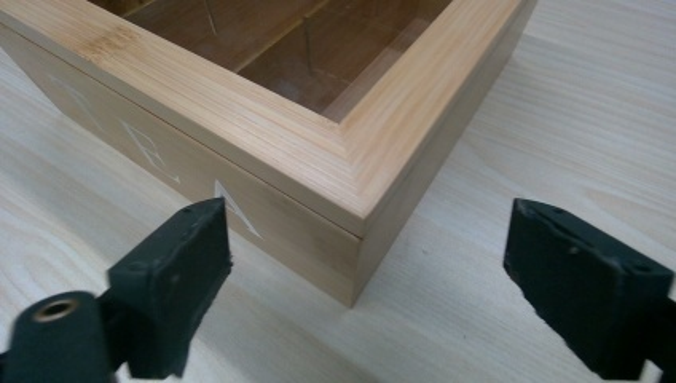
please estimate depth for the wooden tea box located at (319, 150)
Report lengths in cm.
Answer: 10.0
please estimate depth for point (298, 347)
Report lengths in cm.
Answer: 15.3
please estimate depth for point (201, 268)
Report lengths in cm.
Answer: 7.6
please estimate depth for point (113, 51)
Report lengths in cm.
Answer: 12.2
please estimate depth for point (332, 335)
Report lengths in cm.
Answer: 15.5
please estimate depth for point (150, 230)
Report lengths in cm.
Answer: 18.1
